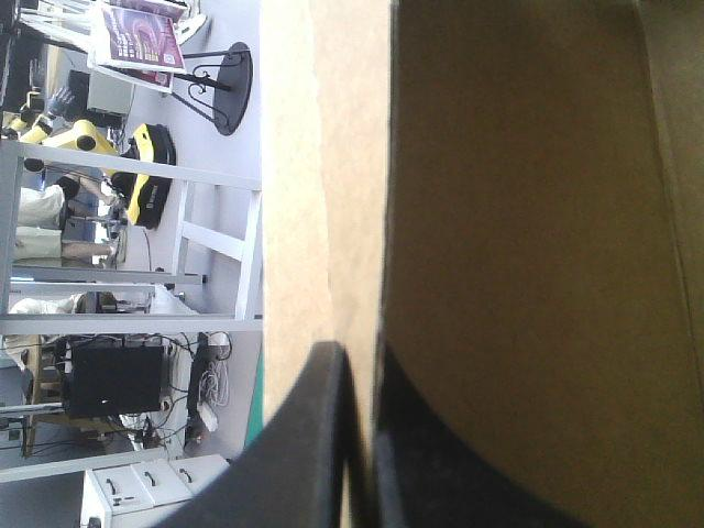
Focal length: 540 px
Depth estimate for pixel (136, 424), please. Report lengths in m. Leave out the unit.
3.033
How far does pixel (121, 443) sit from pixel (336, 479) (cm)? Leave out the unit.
349.2
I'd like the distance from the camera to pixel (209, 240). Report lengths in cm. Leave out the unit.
249.3
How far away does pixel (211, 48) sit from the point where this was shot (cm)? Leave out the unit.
313.6
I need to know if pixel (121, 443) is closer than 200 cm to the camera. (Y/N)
N.
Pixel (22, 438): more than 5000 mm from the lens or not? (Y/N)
N.
